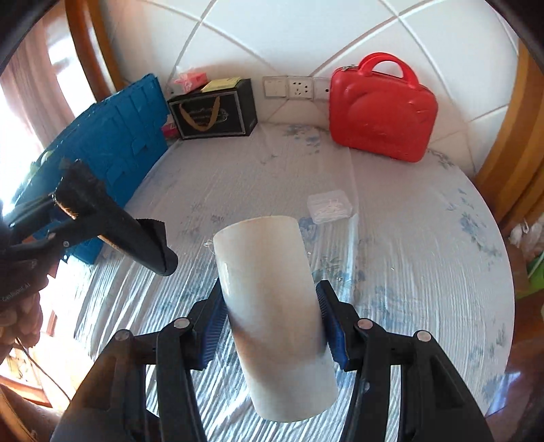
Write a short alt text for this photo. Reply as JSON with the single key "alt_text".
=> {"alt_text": "A black robot gripper around a white cylindrical object above a pale wooden table, with a red case and a black box near the wall."}
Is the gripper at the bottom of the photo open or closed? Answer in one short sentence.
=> Its jaws are apart, with a white cylindrical object between them.
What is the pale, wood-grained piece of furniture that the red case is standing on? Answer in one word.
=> Table
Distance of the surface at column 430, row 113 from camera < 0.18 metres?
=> no
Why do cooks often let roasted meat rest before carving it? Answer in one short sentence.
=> Resting helps the meat keep more of its juices when it is cut.
